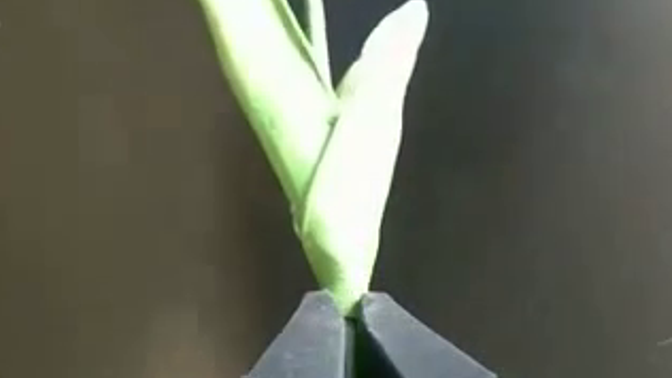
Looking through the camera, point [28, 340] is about 0.27 m away.
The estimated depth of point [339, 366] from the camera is 0.08 m.
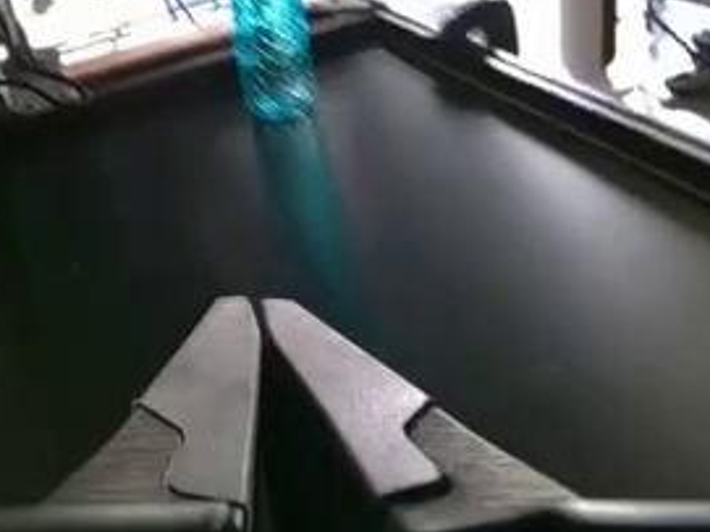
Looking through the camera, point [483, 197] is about 0.52 m away.
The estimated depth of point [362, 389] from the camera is 0.08 m.
